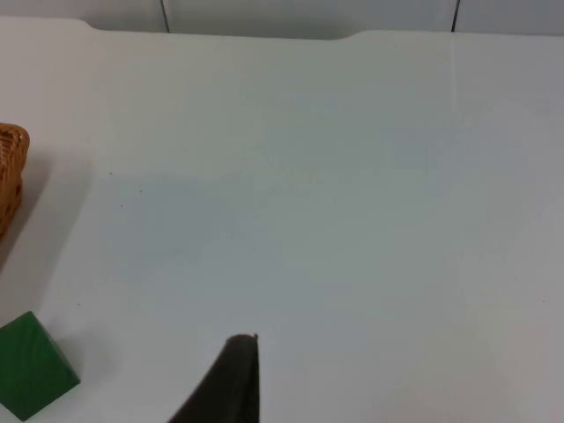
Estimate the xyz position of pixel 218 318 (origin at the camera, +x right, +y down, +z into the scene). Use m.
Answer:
(-0.052, 0.077, 0.452)

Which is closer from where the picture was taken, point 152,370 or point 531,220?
point 152,370

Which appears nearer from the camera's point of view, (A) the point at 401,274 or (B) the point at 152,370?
(B) the point at 152,370

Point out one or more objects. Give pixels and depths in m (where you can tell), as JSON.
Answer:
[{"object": "basket", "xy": [10, 167]}, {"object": "green cube", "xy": [31, 363], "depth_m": 0.385}]

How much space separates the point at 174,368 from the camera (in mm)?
425

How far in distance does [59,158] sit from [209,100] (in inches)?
7.21

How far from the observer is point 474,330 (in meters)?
0.43

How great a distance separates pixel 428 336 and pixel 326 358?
0.08 meters

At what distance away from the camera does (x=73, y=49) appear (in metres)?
0.74

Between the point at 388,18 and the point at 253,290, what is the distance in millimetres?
455

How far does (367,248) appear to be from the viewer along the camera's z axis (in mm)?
492

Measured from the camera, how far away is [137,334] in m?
0.45

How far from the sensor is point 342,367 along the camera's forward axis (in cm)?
41.7

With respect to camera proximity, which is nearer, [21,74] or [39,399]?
[39,399]

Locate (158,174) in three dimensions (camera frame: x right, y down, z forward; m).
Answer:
(-0.130, -0.056, 0.571)

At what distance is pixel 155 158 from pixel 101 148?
0.218ft

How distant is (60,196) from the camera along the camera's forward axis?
1.829ft

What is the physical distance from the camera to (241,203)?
21.17 inches
